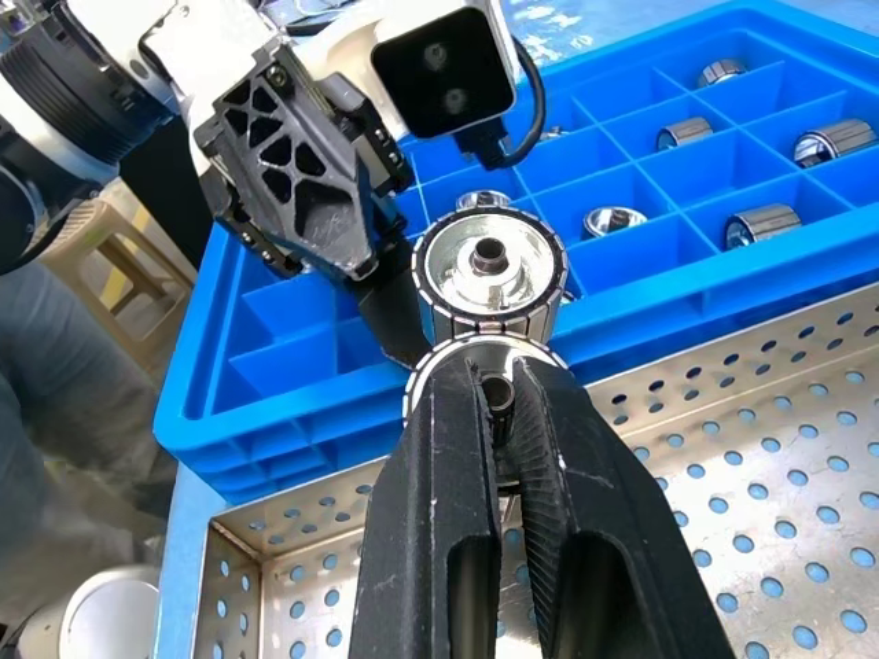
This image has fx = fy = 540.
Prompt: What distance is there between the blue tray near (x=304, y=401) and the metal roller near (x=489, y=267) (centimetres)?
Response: 11.8 centimeters

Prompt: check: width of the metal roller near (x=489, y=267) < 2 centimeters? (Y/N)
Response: N

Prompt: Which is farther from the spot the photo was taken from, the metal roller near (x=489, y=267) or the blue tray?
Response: the blue tray

